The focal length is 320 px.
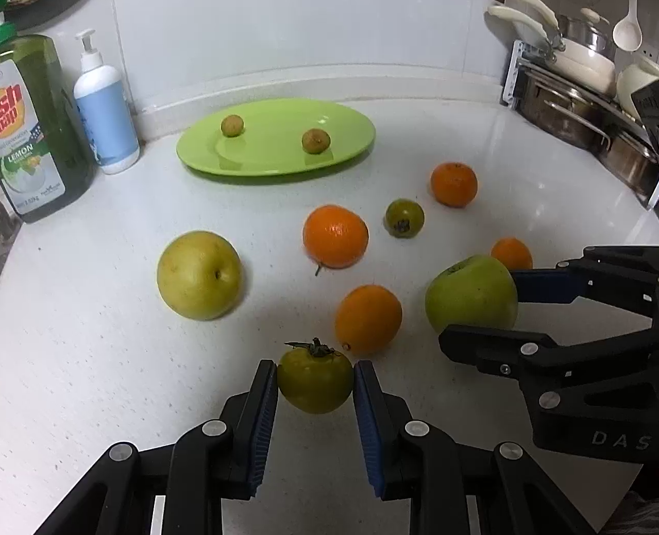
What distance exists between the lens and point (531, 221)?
0.848ft

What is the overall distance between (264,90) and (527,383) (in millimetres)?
453

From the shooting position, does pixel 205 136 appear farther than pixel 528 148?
No

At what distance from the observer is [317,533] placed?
0.324ft

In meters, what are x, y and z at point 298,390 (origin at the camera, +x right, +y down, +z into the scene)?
(-0.011, 0.043, 0.104)

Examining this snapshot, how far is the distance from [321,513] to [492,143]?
1.514 feet

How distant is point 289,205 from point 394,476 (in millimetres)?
220

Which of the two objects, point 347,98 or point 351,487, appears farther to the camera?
point 347,98

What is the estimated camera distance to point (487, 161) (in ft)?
1.107

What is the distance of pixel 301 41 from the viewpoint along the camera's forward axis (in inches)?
14.72

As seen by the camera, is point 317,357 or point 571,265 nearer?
point 317,357

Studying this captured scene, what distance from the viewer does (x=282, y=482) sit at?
11.5 centimetres

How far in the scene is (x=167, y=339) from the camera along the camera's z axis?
163 mm

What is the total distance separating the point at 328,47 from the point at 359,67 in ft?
0.215

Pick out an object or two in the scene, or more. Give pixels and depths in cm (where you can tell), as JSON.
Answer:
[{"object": "pump bottle", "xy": [104, 104], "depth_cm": 24.4}, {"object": "dish soap bottle", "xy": [27, 130]}, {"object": "green plate", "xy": [349, 130], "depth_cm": 33.6}, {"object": "yellow pear", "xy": [198, 274], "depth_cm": 14.6}, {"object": "small green persimmon", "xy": [315, 380], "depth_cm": 10.4}]

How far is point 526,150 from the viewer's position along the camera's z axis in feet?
1.286

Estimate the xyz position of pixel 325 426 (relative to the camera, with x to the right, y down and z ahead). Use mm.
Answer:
(-1, 74, 135)

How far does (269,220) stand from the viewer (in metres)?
0.238
